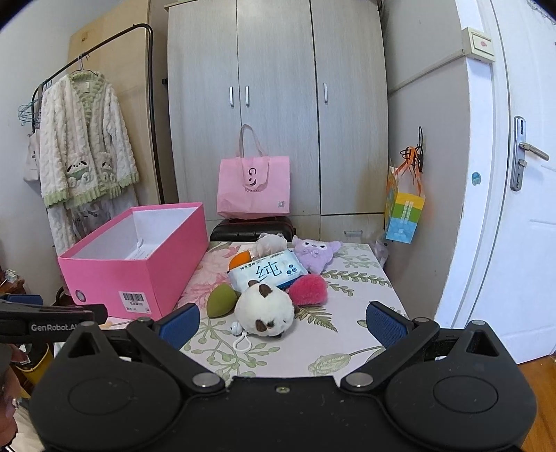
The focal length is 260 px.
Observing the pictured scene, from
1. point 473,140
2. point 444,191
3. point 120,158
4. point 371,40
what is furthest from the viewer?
point 120,158

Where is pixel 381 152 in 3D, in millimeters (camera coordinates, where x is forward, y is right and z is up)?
(1125, 476, 450)

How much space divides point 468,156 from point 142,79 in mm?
1487

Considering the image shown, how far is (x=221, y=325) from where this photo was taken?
361 mm

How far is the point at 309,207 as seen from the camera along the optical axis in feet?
4.068

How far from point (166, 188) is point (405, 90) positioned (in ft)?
4.341

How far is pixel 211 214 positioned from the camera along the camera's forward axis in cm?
124.3

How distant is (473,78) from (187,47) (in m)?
1.165

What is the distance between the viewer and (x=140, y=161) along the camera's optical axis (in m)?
1.222

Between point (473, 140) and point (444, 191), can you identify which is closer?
point (473, 140)

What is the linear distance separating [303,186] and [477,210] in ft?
2.599

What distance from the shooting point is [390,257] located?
120.4cm

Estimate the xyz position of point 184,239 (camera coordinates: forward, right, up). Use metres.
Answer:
(0.451, -0.177, 0.014)

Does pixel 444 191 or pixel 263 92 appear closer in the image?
pixel 444 191

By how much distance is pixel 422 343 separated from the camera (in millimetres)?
70

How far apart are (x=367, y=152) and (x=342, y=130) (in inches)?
6.39

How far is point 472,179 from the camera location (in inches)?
21.20

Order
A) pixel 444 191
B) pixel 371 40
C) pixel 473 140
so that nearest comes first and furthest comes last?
1. pixel 473 140
2. pixel 444 191
3. pixel 371 40

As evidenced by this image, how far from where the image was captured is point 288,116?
1.061 meters

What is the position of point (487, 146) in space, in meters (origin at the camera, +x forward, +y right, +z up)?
(0.490, 0.547, 0.266)

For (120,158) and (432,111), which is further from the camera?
(120,158)

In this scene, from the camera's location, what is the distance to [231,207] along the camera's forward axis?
3.549ft

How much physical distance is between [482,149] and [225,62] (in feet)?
3.526
